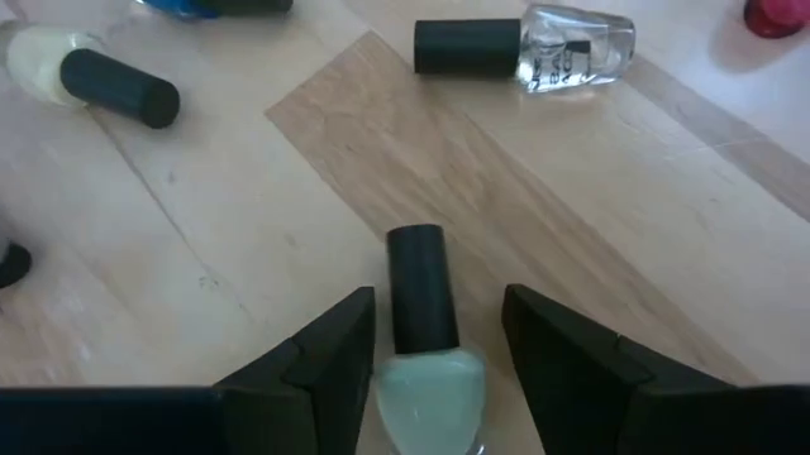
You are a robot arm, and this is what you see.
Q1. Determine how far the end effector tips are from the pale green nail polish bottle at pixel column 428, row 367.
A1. 2.0 cm

